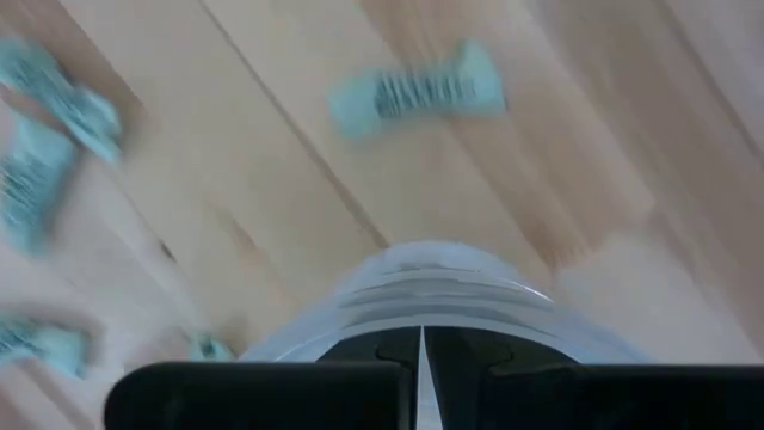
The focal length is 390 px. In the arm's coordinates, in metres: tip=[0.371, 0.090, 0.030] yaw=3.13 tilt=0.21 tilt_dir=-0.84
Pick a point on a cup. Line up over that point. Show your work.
Cup: at (436, 300)
Where the gripper would land: (425, 244)
Gap right in the picture: about 0.005 m
Gap up in the picture: about 0.004 m
Picture right, in the arm's axes = (cos(yaw), sin(yaw)) = (cos(3.13), sin(3.13)) = (-1.000, 0.012)
Picture up, in the arm's axes = (-sin(yaw), cos(yaw)) = (-0.012, -1.000)
Move = gap right * picture right + gap up * picture up = 0.005 * (-1.000, 0.012) + 0.004 * (-0.012, -1.000) = (-0.005, -0.004) m
Target = tip + move = (0.371, 0.090) + (-0.005, -0.004) = (0.366, 0.086) m
Distance to move = sqrt((-0.005)^2 + (-0.004)^2) = 0.006 m
Lined up to begin with (within 0.02 m)? 0.006 < 0.02, so yes
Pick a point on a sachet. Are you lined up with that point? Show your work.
Sachet: at (417, 91)
Where the gripper would land: (425, 244)
Gap right in the picture: about -0.005 m
Gap up in the picture: about 0.056 m
Picture right, in the arm's axes = (cos(yaw), sin(yaw)) = (cos(3.13), sin(3.13)) = (-1.000, 0.012)
Picture up, in the arm's axes = (-sin(yaw), cos(yaw)) = (-0.012, -1.000)
Move = gap right * picture right + gap up * picture up = -0.005 * (-1.000, 0.012) + 0.056 * (-0.012, -1.000) = (0.004, -0.056) m
Target = tip + move = (0.371, 0.090) + (0.004, -0.056) = (0.375, 0.034) m
Distance to move = sqrt(0.004^2 + (-0.056)^2) = 0.056 m
Lined up (within 0.02 m)? 0.056 >= 0.02, so no
